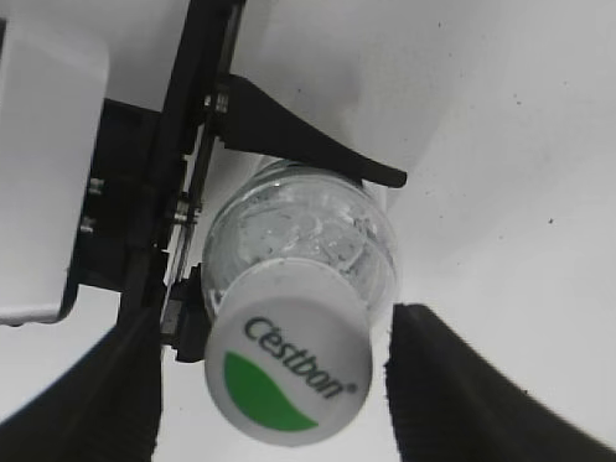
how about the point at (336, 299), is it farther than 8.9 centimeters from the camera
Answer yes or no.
Yes
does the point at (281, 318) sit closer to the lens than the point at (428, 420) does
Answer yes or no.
No
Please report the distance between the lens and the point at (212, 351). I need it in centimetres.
12.3
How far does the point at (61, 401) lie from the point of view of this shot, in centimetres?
8.3
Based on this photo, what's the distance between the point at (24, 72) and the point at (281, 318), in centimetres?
8.0
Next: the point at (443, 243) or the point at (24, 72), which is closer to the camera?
point at (24, 72)
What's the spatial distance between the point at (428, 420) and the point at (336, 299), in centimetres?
3.3
